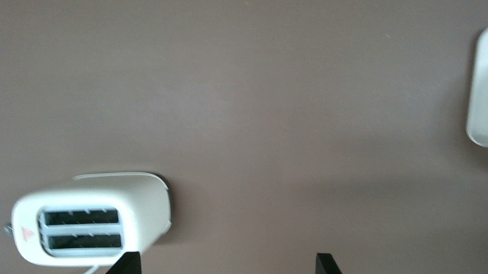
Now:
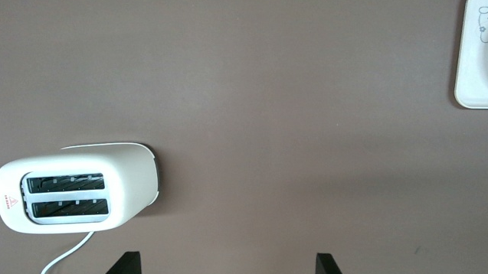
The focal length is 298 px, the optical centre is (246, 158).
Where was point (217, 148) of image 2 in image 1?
[229, 179]
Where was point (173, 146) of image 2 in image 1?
[185, 177]
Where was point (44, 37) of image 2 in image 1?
[64, 70]
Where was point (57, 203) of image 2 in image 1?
[71, 236]
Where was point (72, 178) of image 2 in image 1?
[86, 211]
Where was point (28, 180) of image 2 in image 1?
[45, 213]
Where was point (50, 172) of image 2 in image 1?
[65, 206]
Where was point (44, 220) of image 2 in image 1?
[58, 252]
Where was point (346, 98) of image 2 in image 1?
[358, 133]
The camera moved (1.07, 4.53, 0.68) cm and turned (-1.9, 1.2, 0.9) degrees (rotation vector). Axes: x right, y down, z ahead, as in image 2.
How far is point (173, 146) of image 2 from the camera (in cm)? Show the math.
In image 1: (185, 177)
Lens distortion: small
Without the rotation = (185, 177) rotated by (1.9, -1.2, -0.9) degrees = (179, 168)
Parallax in y = 168 − 146 = 22 px
Pixels from centre = 168 − 158 = 10 px
Depth = (focal length × move down − pixels from centre × move ahead) / parallax = (298 × 4.53 − 10 × 0.68) / 22 = (1349.94 − 6.8) / 22 = 1343.14 / 22 = 61.1 cm
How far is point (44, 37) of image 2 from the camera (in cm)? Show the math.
In image 1: (64, 70)
Lens distortion: small
Without the rotation = (64, 70) rotated by (1.9, -1.2, -0.9) degrees = (52, 61)
Parallax in y = 61 − 37 = 24 px
Pixels from centre = 61 − 158 = -97 px
Depth = (focal length × move down − pixels from centre × move ahead) / parallax = (298 × 4.53 − (-97) × 0.68) / 24 = (1349.94 − (-65.96)) / 24 = 1415.9 / 24 = 59.0 cm
